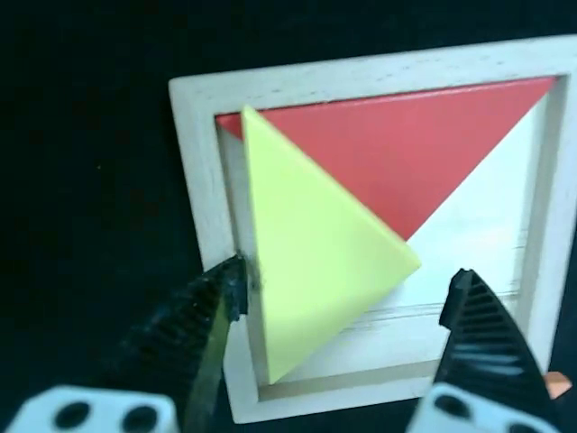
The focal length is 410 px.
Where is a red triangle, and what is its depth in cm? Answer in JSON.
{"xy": [407, 135], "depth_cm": 12.9}
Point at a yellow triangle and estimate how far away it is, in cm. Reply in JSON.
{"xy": [315, 262], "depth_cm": 13.1}
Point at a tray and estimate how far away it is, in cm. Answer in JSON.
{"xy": [194, 180], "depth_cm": 12.6}
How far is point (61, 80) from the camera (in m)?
0.114
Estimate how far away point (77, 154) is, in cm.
12.2
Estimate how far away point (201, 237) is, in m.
0.133
